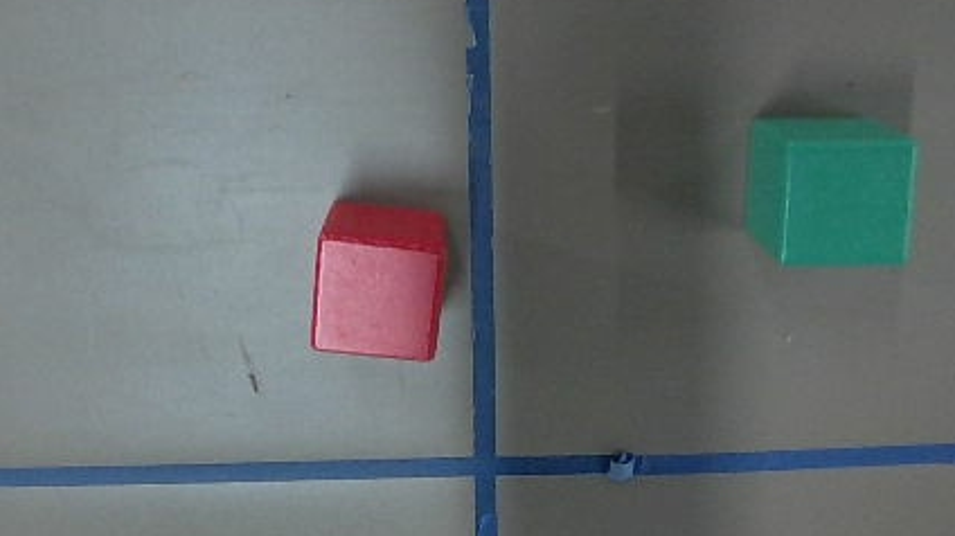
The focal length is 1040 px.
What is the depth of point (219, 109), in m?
0.433
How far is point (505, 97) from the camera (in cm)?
43.1
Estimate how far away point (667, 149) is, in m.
0.436
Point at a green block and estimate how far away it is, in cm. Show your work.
Position in the image: (832, 179)
Edge pixels: (748, 191), (913, 191)
Apparent size = 913 - 748 = 165 px
Real size: about 6.2 cm
Depth = focal length * real size / apparent size = 1040 * 6.2 / 165 = 39.1 cm
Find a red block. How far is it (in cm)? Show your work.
Position in the image: (381, 257)
Edge pixels: (372, 354), (388, 208)
Apparent size = sqrt((388 - 372)^2 + (354 - 208)^2) = 147 px
Real size: about 6.1 cm
Depth = focal length * real size / apparent size = 1040 * 6.1 / 147 = 43.2 cm
